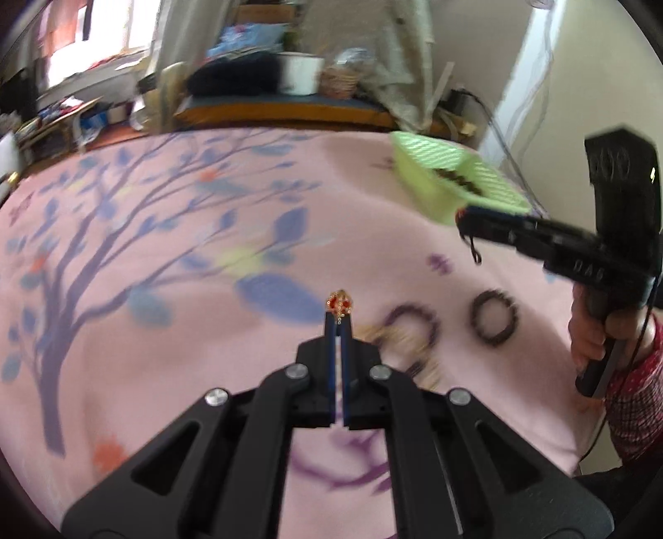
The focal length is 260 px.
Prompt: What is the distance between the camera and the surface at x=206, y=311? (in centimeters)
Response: 14.9 cm from the camera.

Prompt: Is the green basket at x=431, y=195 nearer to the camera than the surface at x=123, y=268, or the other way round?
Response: That would be the surface at x=123, y=268.

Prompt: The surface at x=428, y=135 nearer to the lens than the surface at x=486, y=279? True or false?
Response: False

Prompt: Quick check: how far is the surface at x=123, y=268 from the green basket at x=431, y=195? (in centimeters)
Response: approx 29.9 cm

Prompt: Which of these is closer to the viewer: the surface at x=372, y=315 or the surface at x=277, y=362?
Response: The surface at x=277, y=362 is closer.

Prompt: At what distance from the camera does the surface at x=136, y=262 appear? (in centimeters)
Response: Estimated at 15.7 cm.

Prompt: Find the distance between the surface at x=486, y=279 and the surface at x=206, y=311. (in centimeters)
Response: Roughly 25.0 cm in a straight line.

